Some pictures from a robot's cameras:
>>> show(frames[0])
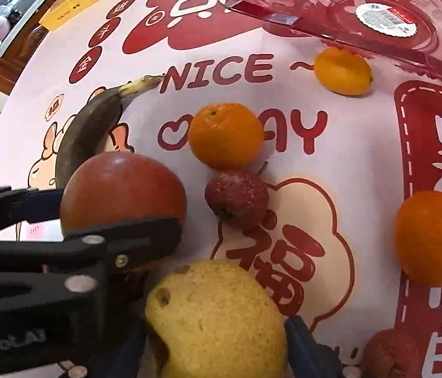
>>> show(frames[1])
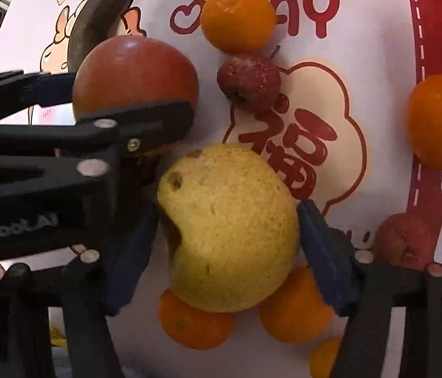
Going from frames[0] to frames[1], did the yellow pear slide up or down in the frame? up
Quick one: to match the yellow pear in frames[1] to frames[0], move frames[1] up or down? down
